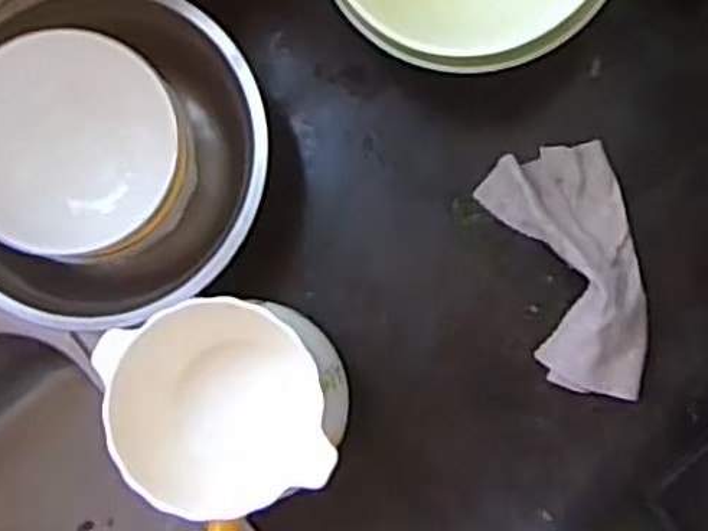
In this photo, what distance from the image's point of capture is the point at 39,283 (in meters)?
0.64

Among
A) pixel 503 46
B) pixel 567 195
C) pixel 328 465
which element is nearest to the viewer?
pixel 328 465

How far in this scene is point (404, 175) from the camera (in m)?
0.66

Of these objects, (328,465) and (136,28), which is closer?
(328,465)

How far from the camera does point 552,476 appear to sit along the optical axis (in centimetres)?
62.3

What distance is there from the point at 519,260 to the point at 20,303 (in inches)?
13.82

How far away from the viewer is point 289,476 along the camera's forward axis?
20.48 inches

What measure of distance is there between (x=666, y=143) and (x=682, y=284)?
0.11 m

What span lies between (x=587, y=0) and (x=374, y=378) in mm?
295

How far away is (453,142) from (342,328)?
15.8cm

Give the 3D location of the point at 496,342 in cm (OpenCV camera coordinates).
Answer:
(10.2, 5.5, 63.9)

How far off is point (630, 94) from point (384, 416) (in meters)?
0.30

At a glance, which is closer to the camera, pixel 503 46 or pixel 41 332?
pixel 503 46

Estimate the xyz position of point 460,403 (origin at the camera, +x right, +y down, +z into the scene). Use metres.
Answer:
(0.077, 0.099, 0.643)

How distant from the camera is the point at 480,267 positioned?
644 millimetres

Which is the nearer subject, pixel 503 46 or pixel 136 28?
pixel 503 46

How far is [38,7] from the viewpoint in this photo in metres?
0.63

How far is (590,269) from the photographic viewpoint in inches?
23.81

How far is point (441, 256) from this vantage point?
0.65 metres

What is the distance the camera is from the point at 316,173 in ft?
2.19

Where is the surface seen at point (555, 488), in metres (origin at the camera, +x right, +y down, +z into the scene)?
(0.141, 0.155, 0.622)

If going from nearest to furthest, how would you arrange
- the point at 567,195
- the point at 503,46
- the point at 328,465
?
the point at 328,465, the point at 503,46, the point at 567,195

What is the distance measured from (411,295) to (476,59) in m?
0.17
